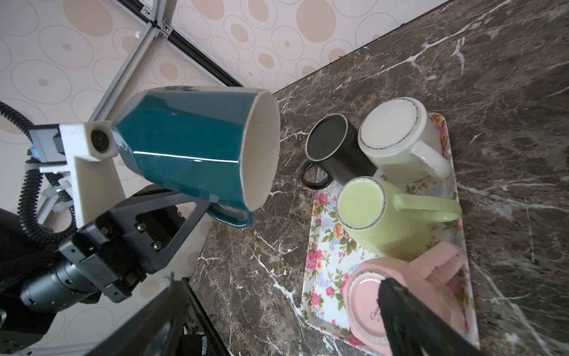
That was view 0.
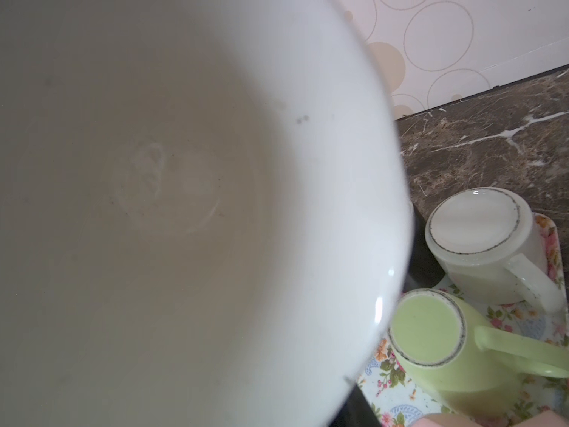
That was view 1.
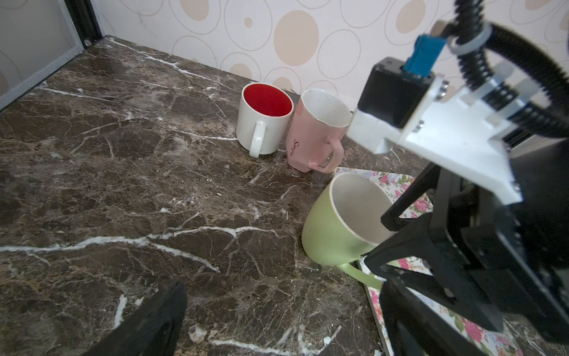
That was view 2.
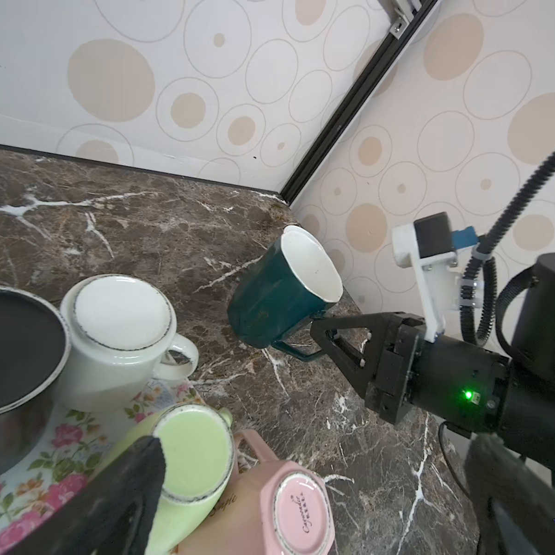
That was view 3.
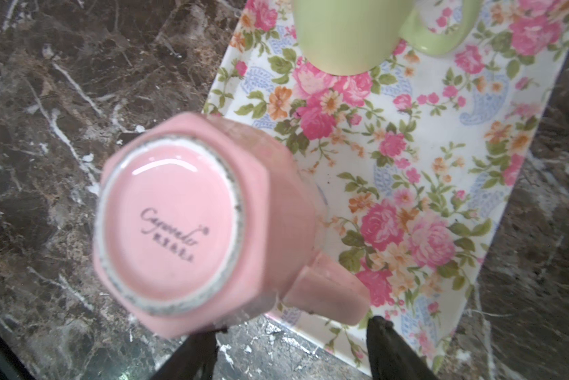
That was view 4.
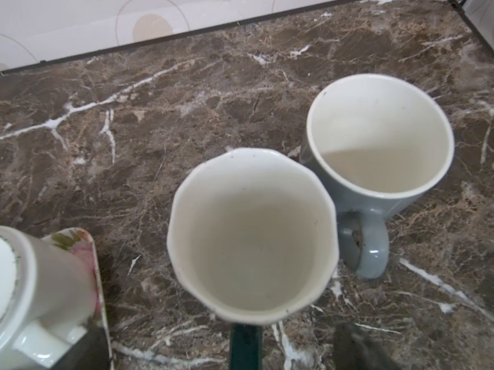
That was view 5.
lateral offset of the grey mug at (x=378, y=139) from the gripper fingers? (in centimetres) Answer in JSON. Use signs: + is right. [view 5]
{"right_cm": 11.5}
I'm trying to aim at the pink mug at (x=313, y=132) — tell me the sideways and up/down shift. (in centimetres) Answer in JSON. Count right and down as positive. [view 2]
{"right_cm": 4.3, "down_cm": -1.6}
